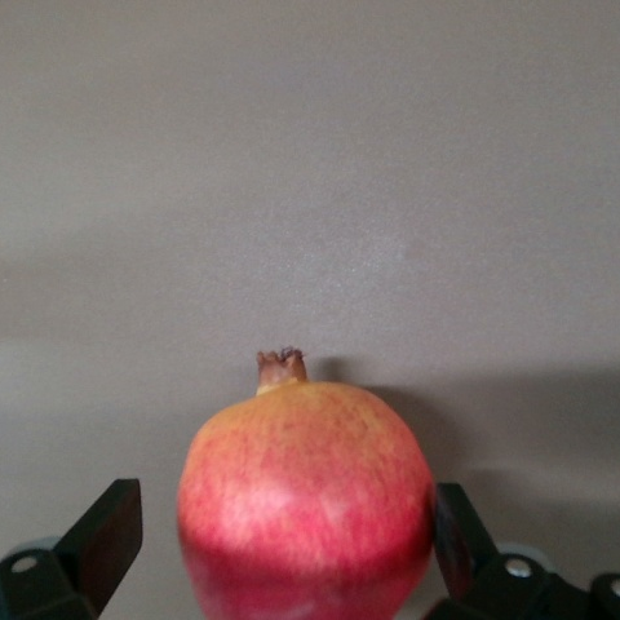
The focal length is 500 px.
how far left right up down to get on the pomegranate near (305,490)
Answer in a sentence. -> Before approaching the pomegranate near (305,490), the arm must first move 0.6 centimeters to the right and 1.9 centimeters up.
